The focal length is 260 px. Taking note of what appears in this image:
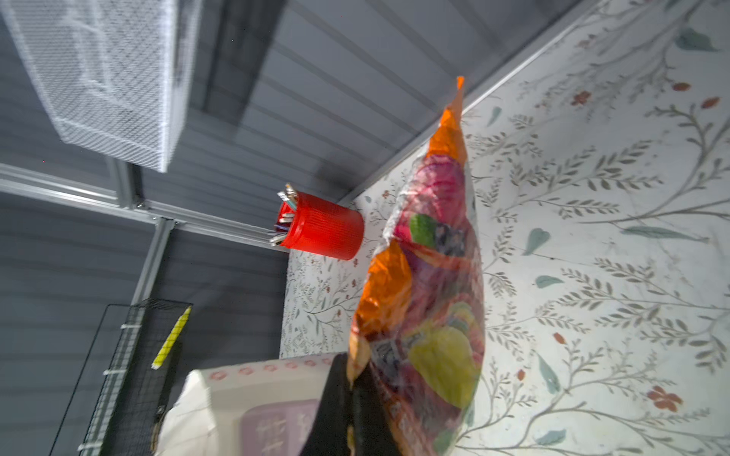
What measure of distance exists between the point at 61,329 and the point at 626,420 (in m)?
0.924

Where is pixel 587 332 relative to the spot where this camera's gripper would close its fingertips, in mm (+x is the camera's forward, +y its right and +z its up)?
(123, 202, -37)

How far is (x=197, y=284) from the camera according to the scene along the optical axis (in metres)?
0.737

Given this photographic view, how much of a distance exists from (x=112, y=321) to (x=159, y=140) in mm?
546

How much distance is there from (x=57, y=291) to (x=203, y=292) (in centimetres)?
29.1

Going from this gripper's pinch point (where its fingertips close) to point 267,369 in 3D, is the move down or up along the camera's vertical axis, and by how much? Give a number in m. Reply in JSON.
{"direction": "down", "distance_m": 0.079}

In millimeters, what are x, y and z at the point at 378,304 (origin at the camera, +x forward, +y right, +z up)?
(80, 8, -24)

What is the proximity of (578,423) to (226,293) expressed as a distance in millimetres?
798

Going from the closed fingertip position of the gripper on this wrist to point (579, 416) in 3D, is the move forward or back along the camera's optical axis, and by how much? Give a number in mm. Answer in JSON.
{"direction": "forward", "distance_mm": 116}

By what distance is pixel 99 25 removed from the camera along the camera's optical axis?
0.715 ft

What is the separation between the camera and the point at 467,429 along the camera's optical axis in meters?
0.279

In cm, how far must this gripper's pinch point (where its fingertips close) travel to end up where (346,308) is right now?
44.4

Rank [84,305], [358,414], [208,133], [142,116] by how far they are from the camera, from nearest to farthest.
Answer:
[358,414], [142,116], [208,133], [84,305]

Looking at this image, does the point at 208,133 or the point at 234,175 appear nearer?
the point at 208,133

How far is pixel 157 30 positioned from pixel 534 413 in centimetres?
46.1

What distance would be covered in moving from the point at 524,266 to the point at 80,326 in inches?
34.38

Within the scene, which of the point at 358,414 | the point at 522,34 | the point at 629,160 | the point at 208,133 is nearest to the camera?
the point at 358,414

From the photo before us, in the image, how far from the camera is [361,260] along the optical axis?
0.520m

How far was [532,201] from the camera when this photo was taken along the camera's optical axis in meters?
0.276

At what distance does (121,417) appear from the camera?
56.1 cm

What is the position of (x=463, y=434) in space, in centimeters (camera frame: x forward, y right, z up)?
(28.0, 12.3, -21.8)

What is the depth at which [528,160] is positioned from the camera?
11.38 inches

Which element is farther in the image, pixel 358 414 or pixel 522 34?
pixel 522 34

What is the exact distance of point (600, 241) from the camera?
22.3cm

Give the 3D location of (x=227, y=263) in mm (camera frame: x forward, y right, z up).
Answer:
(802, -388, -121)

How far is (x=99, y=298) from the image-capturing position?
61.1cm

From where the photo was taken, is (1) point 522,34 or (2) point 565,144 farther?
(1) point 522,34
